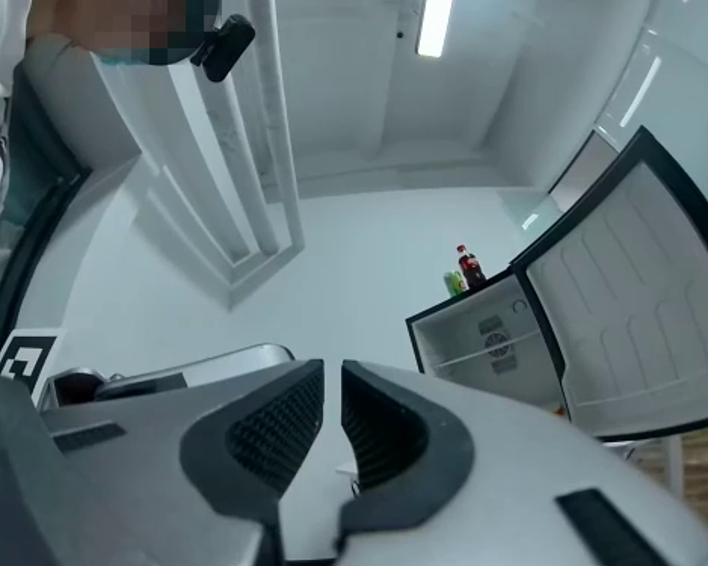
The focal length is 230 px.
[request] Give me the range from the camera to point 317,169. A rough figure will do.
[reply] about 214cm
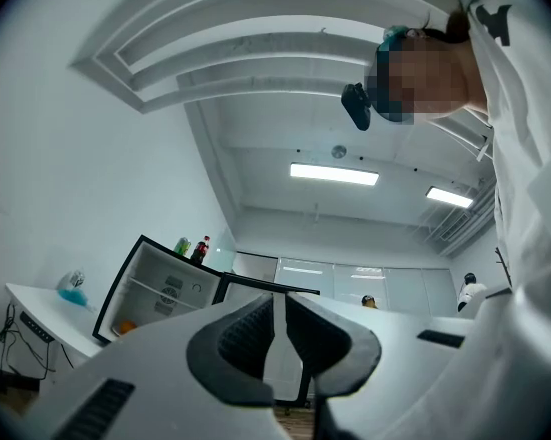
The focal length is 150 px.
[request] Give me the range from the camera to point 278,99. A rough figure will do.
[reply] about 163cm
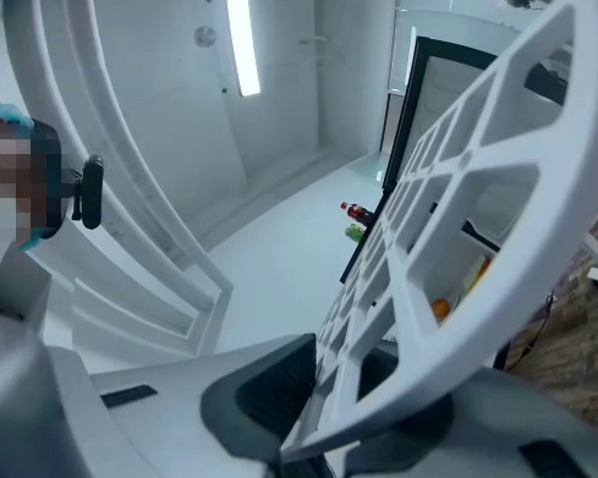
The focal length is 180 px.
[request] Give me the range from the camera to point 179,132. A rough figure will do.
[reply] about 162cm
